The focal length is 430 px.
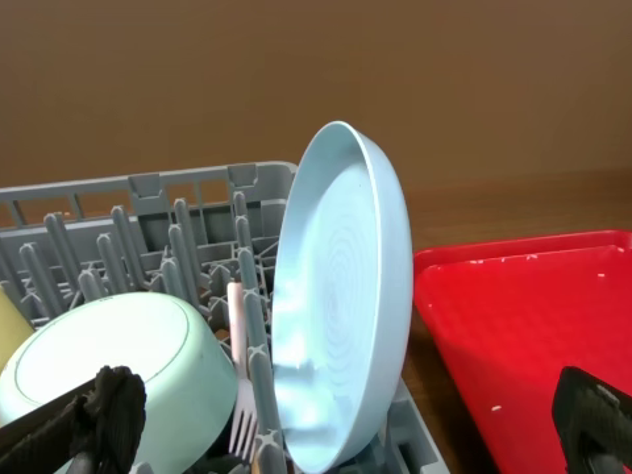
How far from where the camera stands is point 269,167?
0.462m

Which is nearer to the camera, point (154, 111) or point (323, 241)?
point (323, 241)

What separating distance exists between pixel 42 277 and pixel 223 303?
0.467 feet

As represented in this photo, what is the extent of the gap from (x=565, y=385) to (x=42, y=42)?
0.620 meters

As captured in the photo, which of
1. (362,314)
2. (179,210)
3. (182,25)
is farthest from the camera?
(182,25)

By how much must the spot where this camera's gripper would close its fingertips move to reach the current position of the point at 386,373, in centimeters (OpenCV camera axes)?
(2.1, 1.8, 6.7)

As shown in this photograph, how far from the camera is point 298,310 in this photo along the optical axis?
31.8 cm

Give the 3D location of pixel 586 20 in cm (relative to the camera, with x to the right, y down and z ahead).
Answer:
(36.8, -29.5, 55.0)

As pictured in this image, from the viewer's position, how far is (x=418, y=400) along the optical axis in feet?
0.986

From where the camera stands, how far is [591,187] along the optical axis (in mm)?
601

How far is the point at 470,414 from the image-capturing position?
279 millimetres

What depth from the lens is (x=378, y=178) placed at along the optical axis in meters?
0.179

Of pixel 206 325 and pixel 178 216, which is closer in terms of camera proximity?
pixel 206 325

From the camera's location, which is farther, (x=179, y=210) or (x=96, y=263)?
(x=96, y=263)

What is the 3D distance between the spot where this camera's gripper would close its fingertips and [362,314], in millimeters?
143

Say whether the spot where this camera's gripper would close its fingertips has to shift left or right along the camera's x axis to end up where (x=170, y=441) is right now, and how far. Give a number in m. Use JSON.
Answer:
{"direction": "left", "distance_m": 0.074}

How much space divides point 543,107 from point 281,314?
523 millimetres

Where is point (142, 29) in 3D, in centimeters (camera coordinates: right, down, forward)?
(-20.2, -24.4, 51.6)

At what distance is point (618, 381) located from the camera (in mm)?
299

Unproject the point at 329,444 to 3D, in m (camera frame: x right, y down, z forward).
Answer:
(0.008, 0.113, 0.232)

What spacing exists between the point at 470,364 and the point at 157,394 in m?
0.231

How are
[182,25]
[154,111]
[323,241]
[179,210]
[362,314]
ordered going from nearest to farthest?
1. [362,314]
2. [323,241]
3. [179,210]
4. [182,25]
5. [154,111]

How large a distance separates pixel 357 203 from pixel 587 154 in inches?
22.90

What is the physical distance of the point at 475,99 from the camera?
0.590 meters

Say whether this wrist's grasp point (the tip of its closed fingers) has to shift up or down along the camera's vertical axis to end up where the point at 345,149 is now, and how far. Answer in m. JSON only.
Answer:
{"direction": "up", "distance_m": 0.086}

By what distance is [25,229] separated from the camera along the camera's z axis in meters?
0.429

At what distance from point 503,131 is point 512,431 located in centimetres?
47.4
